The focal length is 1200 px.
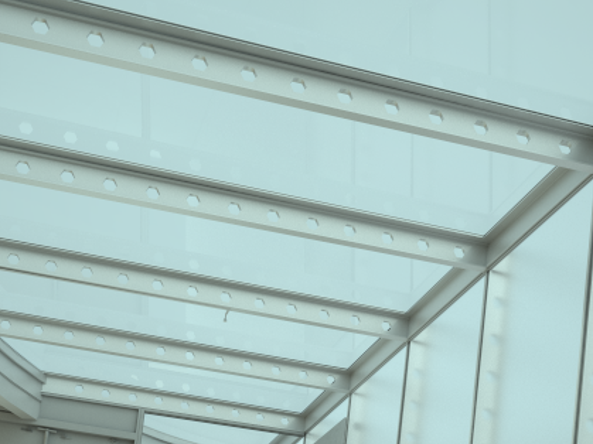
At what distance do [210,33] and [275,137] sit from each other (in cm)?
118

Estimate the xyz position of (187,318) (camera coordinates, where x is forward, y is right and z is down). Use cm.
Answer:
(1205, -105, 88)

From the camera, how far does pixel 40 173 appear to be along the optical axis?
9.25m

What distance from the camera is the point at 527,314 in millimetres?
8985

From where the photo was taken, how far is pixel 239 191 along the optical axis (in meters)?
9.60

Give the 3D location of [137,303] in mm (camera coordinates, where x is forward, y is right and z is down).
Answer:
(11784, -1474, 722)

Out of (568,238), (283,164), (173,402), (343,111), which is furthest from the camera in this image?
(173,402)

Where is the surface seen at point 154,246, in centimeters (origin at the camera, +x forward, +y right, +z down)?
(1061, -116, 21)

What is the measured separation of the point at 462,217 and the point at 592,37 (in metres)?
2.32

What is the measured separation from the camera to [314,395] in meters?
13.9

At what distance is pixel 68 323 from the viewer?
486 inches

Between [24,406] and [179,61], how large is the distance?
6.54 metres

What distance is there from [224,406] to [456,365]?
15.9 feet

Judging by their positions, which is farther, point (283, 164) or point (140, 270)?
point (140, 270)

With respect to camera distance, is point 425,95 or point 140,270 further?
point 140,270

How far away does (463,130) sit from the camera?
831 centimetres

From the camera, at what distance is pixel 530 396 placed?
8525 mm

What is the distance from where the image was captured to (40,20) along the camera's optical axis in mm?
7774

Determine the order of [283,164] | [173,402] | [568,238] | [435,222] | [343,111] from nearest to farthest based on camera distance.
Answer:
[343,111]
[568,238]
[283,164]
[435,222]
[173,402]

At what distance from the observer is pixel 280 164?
9.23m

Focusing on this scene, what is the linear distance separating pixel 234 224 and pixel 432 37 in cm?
241

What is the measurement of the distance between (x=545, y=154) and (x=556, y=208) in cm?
71
